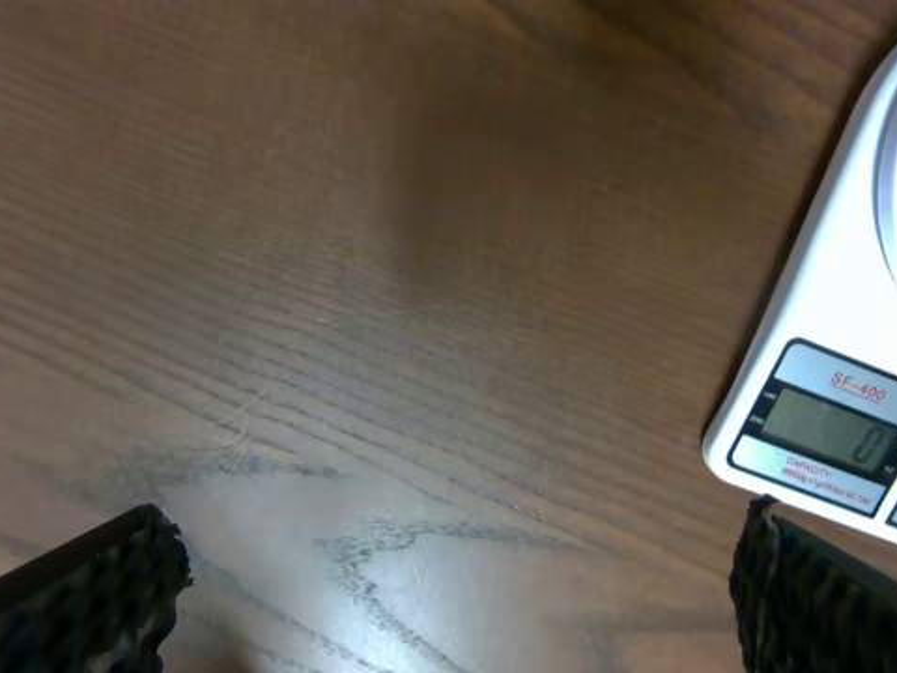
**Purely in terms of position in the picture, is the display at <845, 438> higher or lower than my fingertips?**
higher

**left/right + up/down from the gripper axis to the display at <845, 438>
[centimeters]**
right 14.7 centimeters; down 6.4 centimeters

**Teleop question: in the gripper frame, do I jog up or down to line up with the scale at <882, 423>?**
down

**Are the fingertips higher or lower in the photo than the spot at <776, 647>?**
higher

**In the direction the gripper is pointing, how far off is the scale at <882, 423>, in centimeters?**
12.1 centimeters

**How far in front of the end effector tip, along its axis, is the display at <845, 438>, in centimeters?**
12.0 centimeters

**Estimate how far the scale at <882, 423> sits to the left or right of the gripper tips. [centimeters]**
right 16.1 centimeters

